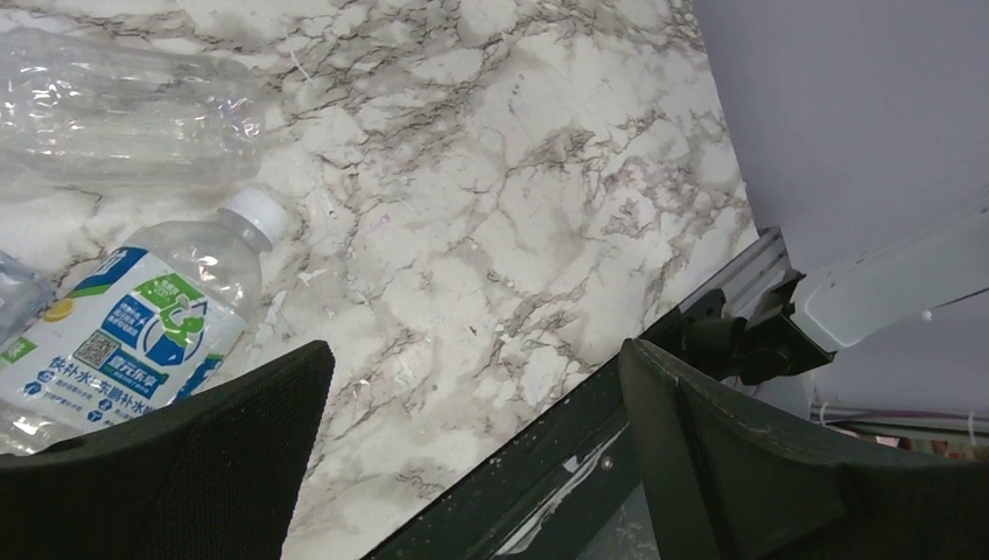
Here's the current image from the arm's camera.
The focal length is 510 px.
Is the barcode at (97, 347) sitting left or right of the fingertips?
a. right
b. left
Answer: b
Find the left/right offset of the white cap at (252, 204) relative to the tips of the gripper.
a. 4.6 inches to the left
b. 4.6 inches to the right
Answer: a
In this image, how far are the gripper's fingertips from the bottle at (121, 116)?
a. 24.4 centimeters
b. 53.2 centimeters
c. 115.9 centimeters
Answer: a
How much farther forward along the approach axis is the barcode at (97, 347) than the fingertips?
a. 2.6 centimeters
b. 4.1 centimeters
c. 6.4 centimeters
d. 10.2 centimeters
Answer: a
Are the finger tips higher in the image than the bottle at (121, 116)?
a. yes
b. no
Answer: b
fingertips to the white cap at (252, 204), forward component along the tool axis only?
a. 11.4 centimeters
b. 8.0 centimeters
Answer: a
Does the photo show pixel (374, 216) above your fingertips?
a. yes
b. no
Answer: a
